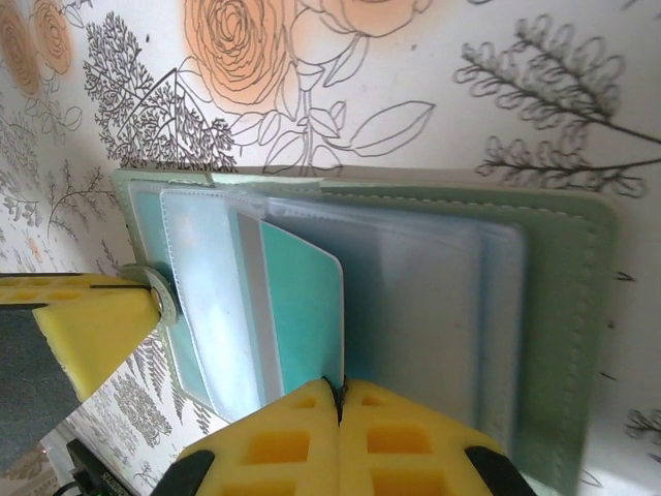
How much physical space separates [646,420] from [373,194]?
65 millimetres

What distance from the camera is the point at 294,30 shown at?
8.7cm

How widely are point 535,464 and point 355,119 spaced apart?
0.274ft

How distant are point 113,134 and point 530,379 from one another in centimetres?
15.8

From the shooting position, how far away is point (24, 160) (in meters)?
0.222

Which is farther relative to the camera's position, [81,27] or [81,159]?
[81,159]

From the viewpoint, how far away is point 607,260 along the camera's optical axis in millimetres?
66

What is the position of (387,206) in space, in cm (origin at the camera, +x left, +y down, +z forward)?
(-1.2, -0.9, 8.7)

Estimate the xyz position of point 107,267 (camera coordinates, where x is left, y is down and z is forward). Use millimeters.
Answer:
(113, 10, 200)

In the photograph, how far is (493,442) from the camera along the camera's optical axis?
64 millimetres

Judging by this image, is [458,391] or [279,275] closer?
[458,391]

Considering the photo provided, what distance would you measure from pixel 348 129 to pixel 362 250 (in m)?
0.027

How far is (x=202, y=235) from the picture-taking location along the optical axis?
0.132 m

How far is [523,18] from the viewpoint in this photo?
6.2 cm

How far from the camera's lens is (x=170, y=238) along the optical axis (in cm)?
14.6

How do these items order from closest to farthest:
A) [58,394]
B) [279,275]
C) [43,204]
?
1. [279,275]
2. [58,394]
3. [43,204]

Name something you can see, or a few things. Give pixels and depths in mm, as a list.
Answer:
- teal card [301, 311]: 106 mm
- open holder [563, 311]: 72 mm

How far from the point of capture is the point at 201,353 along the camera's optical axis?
16.0cm
